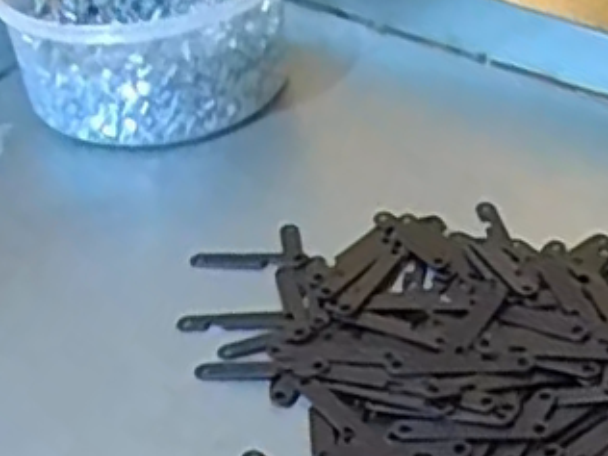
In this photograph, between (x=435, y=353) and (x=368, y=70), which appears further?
(x=368, y=70)

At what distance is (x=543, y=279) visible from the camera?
423 mm

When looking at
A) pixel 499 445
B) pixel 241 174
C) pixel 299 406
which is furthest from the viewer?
pixel 241 174

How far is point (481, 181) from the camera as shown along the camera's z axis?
509mm

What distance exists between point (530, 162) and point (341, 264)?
0.383 ft

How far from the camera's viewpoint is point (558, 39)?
56.9cm

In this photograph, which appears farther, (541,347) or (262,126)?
(262,126)

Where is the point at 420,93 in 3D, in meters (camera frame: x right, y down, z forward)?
(0.062, -0.071, 0.595)

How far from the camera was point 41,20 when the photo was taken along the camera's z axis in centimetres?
59.2

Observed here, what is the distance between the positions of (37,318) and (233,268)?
0.084m

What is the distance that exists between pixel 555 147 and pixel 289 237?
13.8cm

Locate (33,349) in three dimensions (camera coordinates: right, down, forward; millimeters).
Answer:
(-107, 48, 439)

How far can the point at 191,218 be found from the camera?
0.522 meters

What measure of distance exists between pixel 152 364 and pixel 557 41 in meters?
0.278

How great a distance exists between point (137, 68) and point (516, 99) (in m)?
0.192

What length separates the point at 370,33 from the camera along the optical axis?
0.656 meters

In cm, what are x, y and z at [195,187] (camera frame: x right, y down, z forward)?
(-5.3, -1.9, 54.5)

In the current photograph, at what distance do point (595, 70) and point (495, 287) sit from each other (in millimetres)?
183

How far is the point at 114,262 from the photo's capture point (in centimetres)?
48.9

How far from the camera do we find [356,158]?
1.813ft

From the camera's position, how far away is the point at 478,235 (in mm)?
468

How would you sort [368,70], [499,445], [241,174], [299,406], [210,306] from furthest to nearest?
[368,70] → [241,174] → [210,306] → [299,406] → [499,445]

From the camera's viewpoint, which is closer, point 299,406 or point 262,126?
point 299,406
